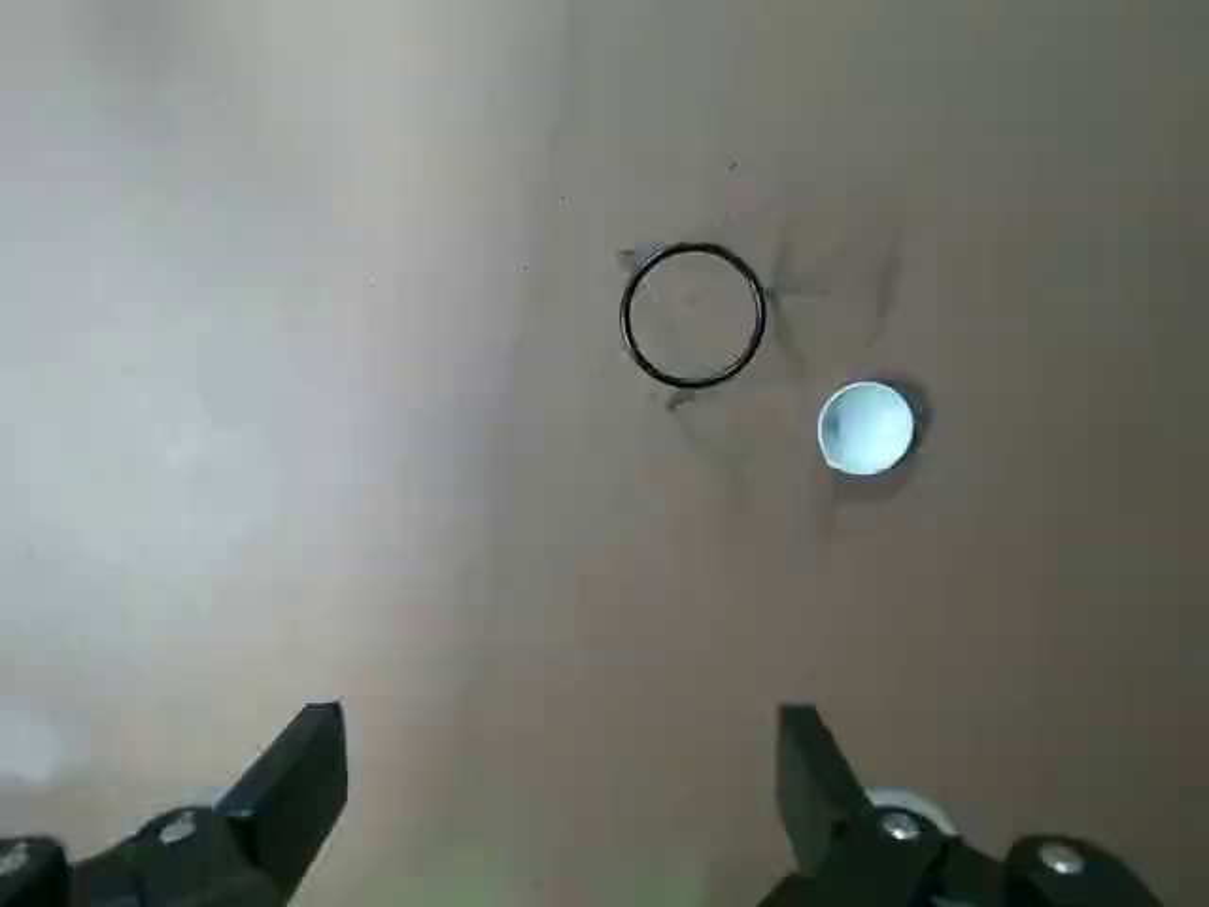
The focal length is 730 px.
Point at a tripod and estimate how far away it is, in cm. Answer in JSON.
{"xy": [694, 318], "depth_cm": 53.2}
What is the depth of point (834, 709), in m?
0.579
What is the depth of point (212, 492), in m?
0.577
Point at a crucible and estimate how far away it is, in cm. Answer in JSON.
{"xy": [866, 424], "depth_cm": 53.0}
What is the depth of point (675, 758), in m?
0.594
